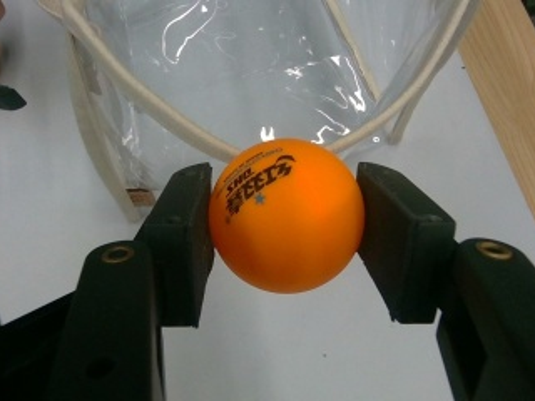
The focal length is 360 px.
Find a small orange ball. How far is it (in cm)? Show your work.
Location: (286, 211)
Opposite edges: (233, 161), (341, 269)
Size in pixels = √((341 - 233)² + (269 - 161)²) = 153 px
Real size ≈ 4.0 cm
Depth = focal length × real size / size in pixels = 360 × 4.0 / 153 = 9.4 cm
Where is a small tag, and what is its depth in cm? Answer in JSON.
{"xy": [142, 196], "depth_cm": 27.1}
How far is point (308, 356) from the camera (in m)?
0.29
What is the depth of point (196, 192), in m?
0.09
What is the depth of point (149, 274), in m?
0.07
